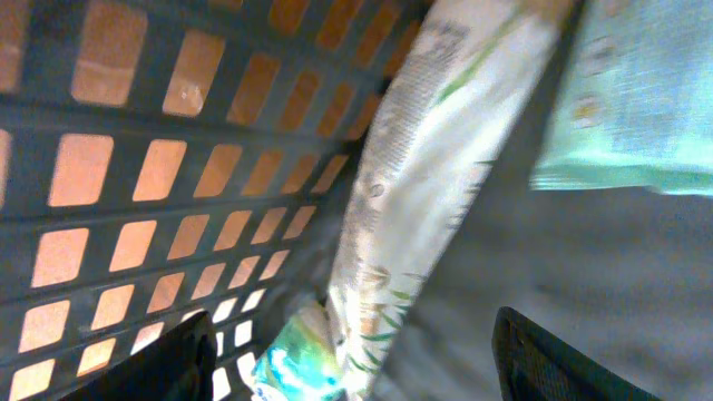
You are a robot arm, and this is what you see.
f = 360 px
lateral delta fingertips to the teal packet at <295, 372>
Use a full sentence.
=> Measured sideways from the fingers, the position of the teal packet at <295, 372> is 3.6 centimetres left.
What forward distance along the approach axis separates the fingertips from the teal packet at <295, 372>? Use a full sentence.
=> Moving straight along its axis, the tool tip reaches the level of the teal packet at <295, 372> after 7.5 centimetres.
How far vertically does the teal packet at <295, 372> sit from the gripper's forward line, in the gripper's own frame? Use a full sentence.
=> The TCP, moving up or down in the tool frame to center on the teal packet at <295, 372>, needs to go 11.1 centimetres down.
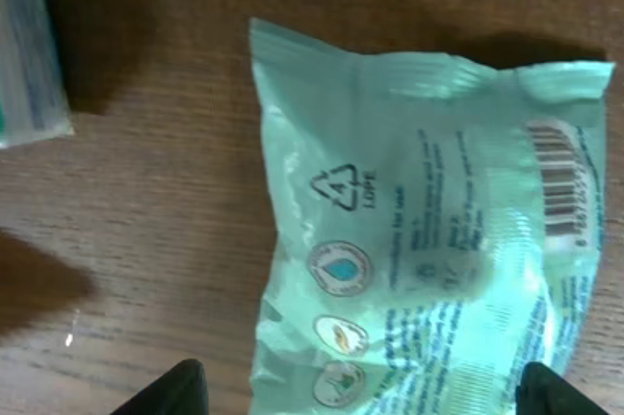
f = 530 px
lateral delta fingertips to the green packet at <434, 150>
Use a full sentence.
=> Measured sideways from the fingers, the position of the green packet at <434, 150> is 1.4 centimetres right.
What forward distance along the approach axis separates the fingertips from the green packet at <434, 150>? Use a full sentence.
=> Moving straight along its axis, the tool tip reaches the level of the green packet at <434, 150> after 2.4 centimetres.
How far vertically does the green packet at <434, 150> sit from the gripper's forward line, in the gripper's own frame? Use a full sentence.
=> The TCP, moving up or down in the tool frame to center on the green packet at <434, 150>, needs to go 3.7 centimetres up.
